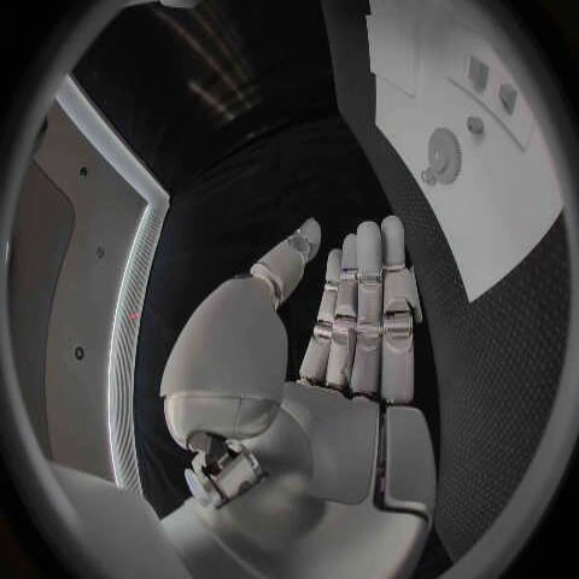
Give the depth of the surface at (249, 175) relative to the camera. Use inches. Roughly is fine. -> about 31 inches
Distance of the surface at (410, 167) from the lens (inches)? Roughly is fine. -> about 7 inches
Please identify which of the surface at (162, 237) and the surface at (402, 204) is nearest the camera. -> the surface at (402, 204)
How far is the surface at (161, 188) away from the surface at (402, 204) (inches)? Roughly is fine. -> about 67 inches
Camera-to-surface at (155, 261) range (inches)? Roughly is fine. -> about 42 inches
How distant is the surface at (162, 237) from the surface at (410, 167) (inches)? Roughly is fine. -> about 62 inches
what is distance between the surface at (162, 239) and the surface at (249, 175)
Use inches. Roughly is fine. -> about 36 inches
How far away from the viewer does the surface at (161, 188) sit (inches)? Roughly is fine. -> about 43 inches
